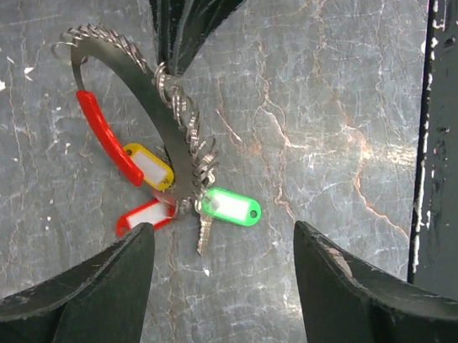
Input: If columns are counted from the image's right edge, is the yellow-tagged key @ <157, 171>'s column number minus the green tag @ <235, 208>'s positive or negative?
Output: positive
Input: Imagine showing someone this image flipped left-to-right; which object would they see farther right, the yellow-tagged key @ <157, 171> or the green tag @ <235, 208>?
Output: the yellow-tagged key
